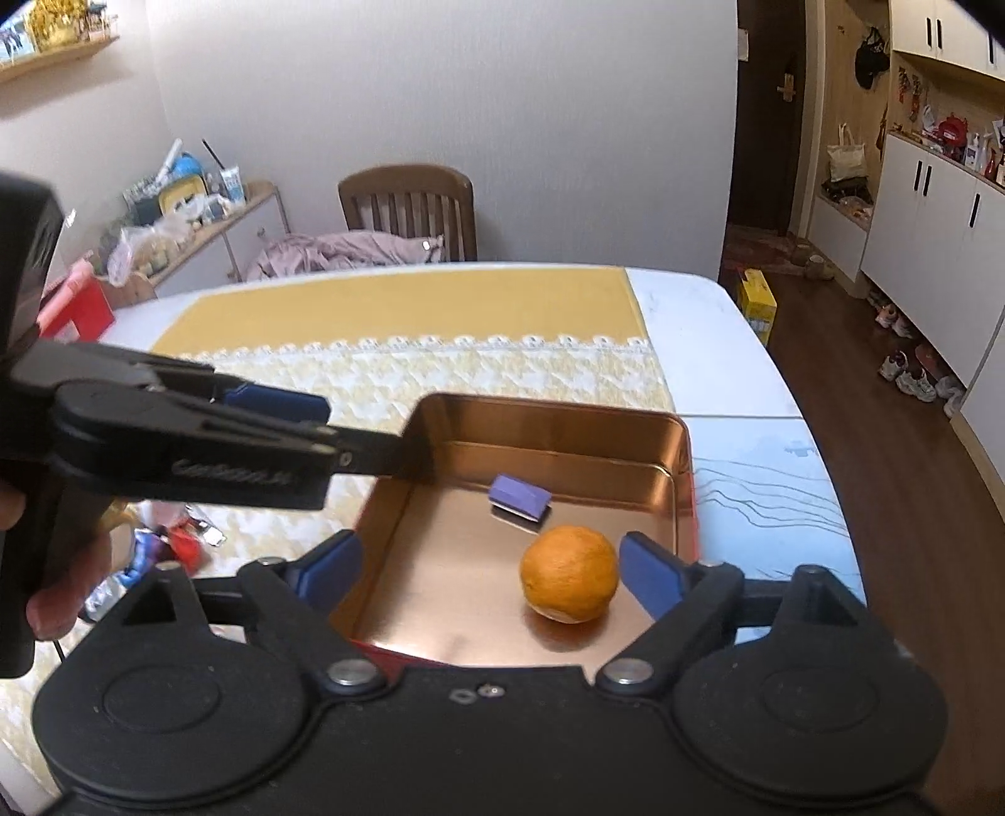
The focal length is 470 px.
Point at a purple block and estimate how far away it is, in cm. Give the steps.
Pixel: (510, 494)
Edge pixels: (491, 486), (546, 509)
Apparent span = sqrt((546 - 491)**2 + (509 - 486)**2) = 60 px
Physical span ~ 3.9 cm
Depth = focal length * physical span / apparent span = 470 * 3.9 / 60 = 30.6 cm
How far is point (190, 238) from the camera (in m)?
0.85
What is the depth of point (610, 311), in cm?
49.3
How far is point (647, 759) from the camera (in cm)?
4.1
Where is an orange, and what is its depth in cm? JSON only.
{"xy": [570, 568], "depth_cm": 22.3}
